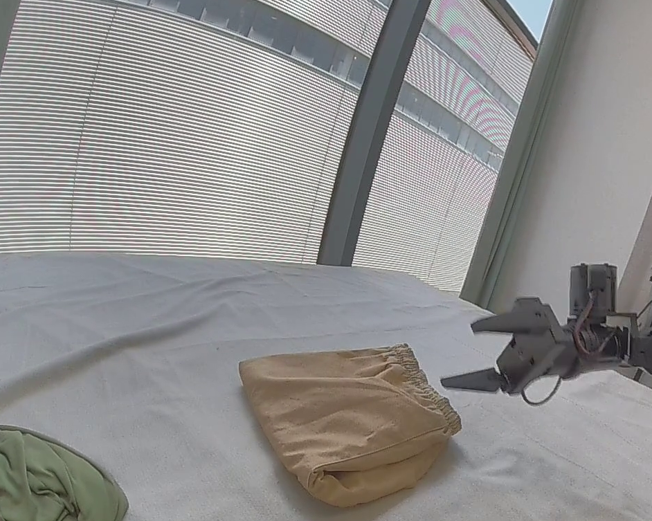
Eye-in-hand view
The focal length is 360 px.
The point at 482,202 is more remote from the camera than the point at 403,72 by 55 centimetres.
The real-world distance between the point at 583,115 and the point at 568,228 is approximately 71 centimetres.
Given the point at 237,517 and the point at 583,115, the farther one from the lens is the point at 583,115.
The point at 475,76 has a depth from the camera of 180 centimetres.
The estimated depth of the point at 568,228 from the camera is 178 centimetres.
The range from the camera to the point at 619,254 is 156 centimetres.
